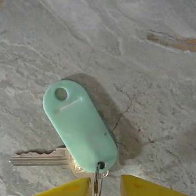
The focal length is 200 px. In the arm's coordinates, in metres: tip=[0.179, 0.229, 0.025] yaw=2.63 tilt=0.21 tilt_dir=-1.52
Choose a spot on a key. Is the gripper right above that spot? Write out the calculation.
Key: at (48, 159)
Going straight down, the gripper lands at: (108, 174)
Offset right in the picture ≈ -0.032 m
Offset up in the picture ≈ 0.006 m
Picture right, in the arm's axes = (cos(yaw), sin(yaw)) = (cos(2.63), sin(2.63)) = (-0.872, 0.490)
Picture up, in the arm's axes = (-sin(yaw), cos(yaw)) = (-0.490, -0.872)
Move = offset right × picture right + offset up × picture up = -0.032 × (-0.872, 0.490) + 0.006 × (-0.490, -0.872) = (0.025, -0.021) m
New position = tip + move = (0.179, 0.229) + (0.025, -0.021) = (0.204, 0.208) m
Length of the move = √(0.025² + (-0.021)²) = 0.033 m
Lined up (within 0.02 m)? 0.033 ≥ 0.02, so no
